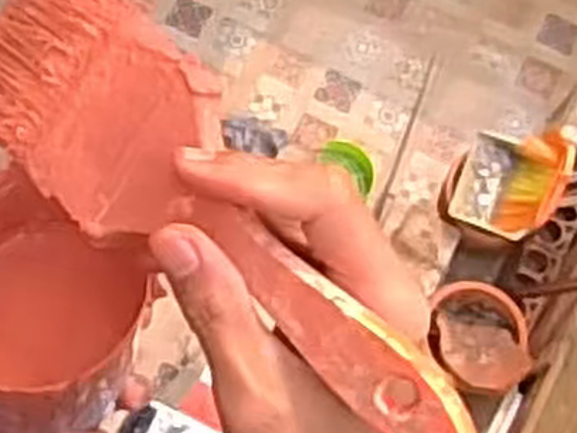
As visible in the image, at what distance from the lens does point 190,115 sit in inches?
12.97

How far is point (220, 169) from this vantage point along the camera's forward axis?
0.315 m

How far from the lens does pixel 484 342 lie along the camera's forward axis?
8.984ft

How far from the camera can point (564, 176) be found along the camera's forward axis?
2739 mm

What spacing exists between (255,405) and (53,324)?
0.661ft

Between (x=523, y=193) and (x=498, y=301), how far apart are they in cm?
27.4

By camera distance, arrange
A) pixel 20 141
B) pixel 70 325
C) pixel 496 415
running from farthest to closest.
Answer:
pixel 496 415
pixel 70 325
pixel 20 141

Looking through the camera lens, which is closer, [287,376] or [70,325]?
[287,376]

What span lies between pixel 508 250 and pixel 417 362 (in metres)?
2.644

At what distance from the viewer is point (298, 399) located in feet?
1.062

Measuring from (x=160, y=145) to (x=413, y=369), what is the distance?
0.331ft

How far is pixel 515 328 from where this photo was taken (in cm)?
274.2

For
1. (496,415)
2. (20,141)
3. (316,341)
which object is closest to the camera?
(316,341)

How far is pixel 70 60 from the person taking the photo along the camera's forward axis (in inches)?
13.52

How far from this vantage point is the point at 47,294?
1.619 ft

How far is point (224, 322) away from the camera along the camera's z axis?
31.9 centimetres

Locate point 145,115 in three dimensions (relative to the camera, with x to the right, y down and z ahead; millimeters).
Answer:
(-44, -31, 335)

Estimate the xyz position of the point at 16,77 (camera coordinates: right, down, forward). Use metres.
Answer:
(-0.087, -0.044, 0.349)

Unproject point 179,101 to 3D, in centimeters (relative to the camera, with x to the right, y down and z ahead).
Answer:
(-3.3, -3.4, 33.1)

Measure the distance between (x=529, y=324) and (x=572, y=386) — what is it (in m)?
0.444

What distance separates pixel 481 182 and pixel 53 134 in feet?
8.349

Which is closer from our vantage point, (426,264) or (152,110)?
(152,110)

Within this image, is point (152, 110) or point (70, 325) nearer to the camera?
point (152, 110)
